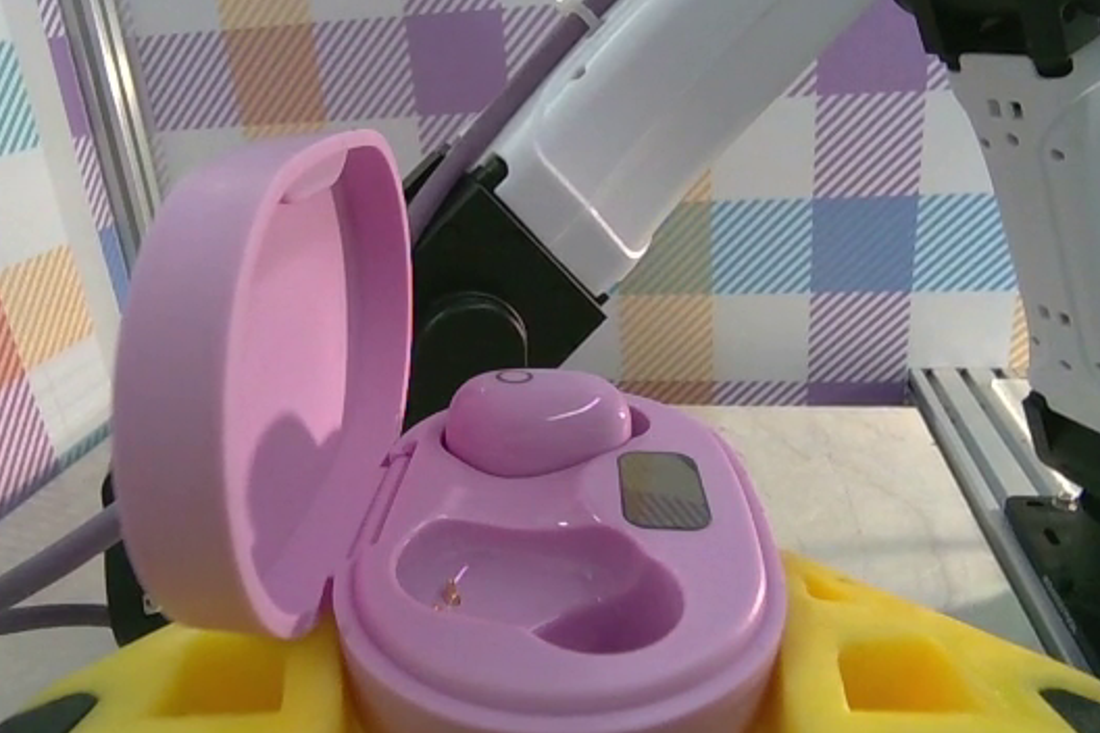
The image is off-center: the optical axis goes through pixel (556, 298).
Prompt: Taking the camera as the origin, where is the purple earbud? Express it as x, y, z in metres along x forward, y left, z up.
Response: (0.087, 0.004, -0.013)

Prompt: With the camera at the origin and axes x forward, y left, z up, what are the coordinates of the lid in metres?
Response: (0.074, 0.026, -0.003)

